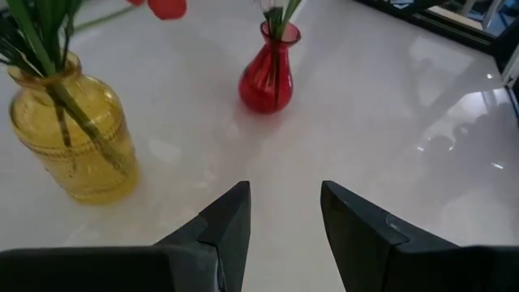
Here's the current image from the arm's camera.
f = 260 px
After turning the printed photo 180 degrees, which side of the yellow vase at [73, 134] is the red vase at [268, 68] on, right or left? left
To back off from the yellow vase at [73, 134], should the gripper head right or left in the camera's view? right
